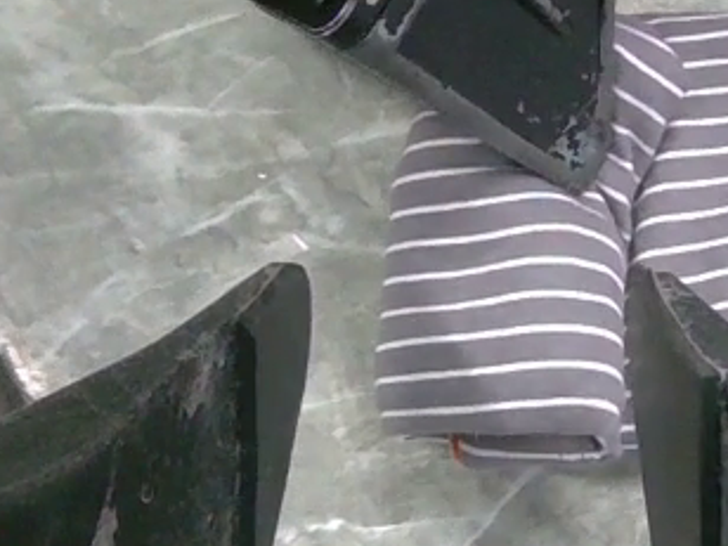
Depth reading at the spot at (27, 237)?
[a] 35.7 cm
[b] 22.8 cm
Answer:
b
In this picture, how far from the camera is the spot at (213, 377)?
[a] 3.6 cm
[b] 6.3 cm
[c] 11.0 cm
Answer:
c
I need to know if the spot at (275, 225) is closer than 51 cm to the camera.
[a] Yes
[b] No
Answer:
a
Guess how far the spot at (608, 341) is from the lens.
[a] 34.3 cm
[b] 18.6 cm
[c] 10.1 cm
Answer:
b
